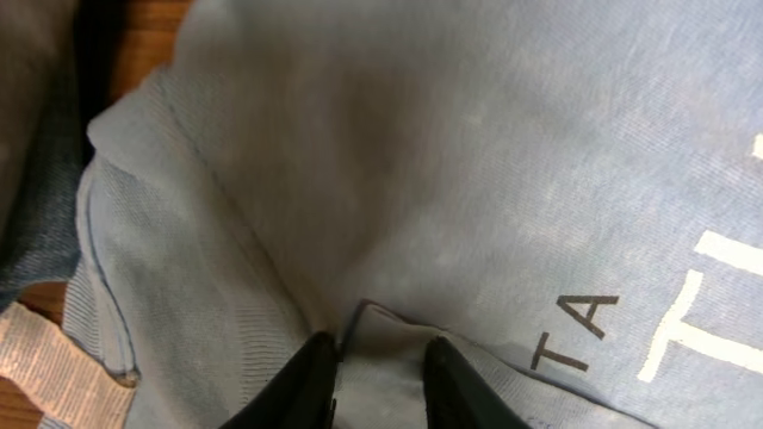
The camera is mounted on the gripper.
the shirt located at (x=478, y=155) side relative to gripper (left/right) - Right.
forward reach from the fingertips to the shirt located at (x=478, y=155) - 1.4 centimeters.
